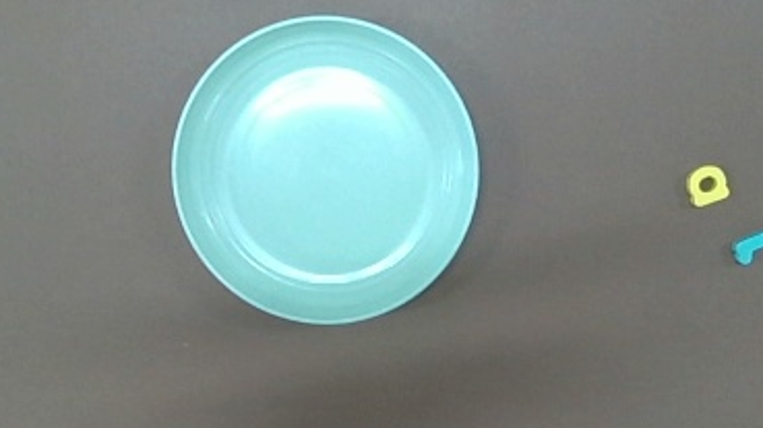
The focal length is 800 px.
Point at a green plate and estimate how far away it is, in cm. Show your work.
Location: (325, 158)
Endpoints: (217, 62), (433, 278)
Apparent span = sqrt((433 - 217)^2 + (278 - 62)^2) = 305 px
Physical span: about 19.7 cm
Depth = focal length * physical span / apparent span = 800 * 19.7 / 305 = 51.7 cm
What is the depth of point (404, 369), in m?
0.563
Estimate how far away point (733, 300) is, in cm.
54.9
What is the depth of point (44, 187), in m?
0.548
